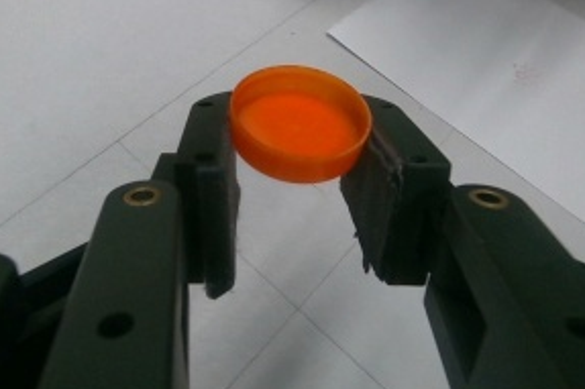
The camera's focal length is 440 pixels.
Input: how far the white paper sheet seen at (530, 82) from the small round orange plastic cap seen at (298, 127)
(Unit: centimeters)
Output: Around 14.8 centimeters.
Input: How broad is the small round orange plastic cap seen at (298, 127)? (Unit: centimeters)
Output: 3.2 centimeters
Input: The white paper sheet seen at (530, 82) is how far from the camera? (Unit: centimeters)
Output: I'd estimate 19.6 centimeters.
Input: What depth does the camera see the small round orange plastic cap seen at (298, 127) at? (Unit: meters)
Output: It's about 0.104 meters away.
